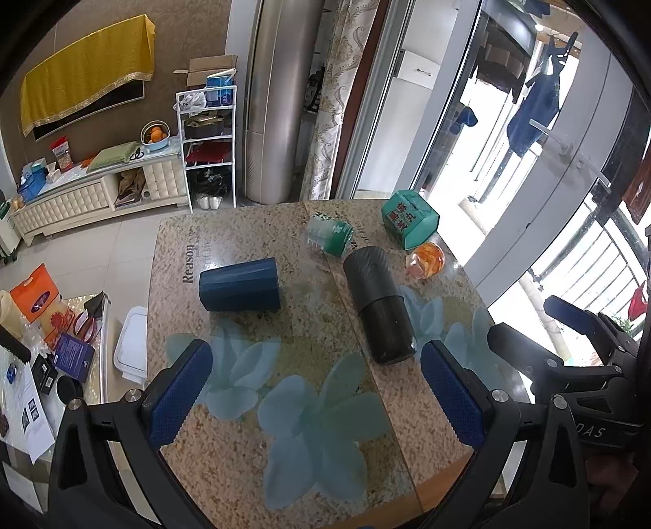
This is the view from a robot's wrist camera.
Prompt: Need to know the nearer one: the granite table located at (309, 407) or the surface at (374, 275). Reply in plain English.
Response: The granite table located at (309, 407).

Prompt: Which of these two is further from the camera: the surface at (187, 191), the black cylindrical flask located at (379, 309)? Reply in plain English.
Response: The surface at (187, 191) is further.

Prompt: how far is it the black cylindrical flask located at (379, 309) to the granite table located at (309, 407)
I need it in metres. Reply in plain English.
Response: About 0.168 m apart.

Prompt: Is the dark blue cup located at (240, 285) or is the surface at (298, 108) the farther one from the camera? Reply in plain English.
Response: The surface at (298, 108) is the farther one.

Prompt: what is distance of the surface at (447, 144) to the camera
I need it in metres. Reply in plain English.
Response: Estimated at 1.380 m.

Prompt: Can you tell me whether the surface at (338, 326) or the surface at (242, 418) is closer to the camera? Reply in plain English.
Response: That's the surface at (242, 418).

Prompt: Given 0.18 m, is the surface at (222, 337) nearer the camera than that?
Response: No

